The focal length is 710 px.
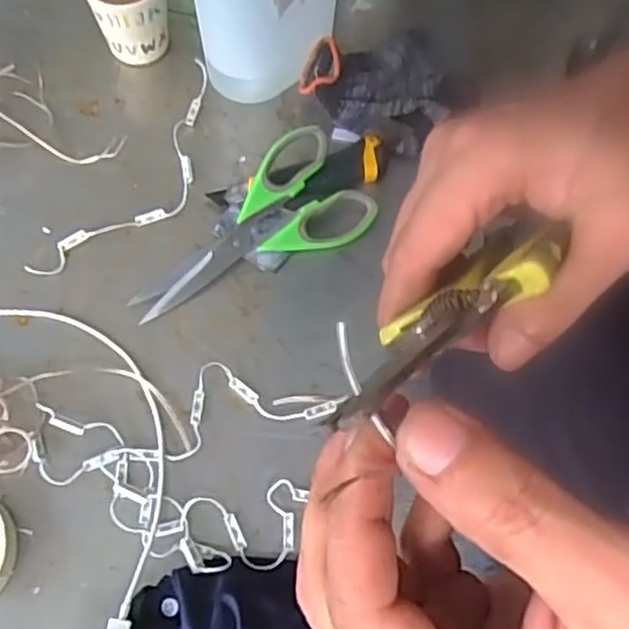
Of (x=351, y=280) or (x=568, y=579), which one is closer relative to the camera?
(x=568, y=579)

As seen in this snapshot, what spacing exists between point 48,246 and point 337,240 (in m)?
0.25

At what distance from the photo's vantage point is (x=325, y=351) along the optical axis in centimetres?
58.8

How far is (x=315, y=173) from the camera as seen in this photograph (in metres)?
0.62

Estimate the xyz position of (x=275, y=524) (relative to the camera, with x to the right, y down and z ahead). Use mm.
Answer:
(-29, 156, 538)

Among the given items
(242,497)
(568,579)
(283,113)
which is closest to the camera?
(568,579)

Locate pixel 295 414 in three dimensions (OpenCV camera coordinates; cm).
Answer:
(-1.5, 7.9, 56.6)

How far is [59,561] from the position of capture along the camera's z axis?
0.53 m

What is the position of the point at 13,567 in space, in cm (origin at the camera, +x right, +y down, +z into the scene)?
(-21.5, 18.0, 51.7)

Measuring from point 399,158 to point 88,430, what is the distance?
36.1cm

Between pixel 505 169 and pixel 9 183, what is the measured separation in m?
0.54

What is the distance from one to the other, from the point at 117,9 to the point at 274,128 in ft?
0.57

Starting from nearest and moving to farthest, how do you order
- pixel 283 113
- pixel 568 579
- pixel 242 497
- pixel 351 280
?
pixel 568 579 < pixel 242 497 < pixel 351 280 < pixel 283 113

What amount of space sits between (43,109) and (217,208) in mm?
206

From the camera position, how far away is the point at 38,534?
0.53m

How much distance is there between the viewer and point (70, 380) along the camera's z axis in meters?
0.57

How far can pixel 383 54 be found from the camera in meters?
0.69

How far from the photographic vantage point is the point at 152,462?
1.802ft

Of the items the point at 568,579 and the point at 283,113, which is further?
the point at 283,113

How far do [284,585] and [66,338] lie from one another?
265 millimetres

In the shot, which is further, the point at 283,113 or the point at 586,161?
the point at 283,113

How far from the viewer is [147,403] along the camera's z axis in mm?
568

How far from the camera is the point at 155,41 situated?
680mm
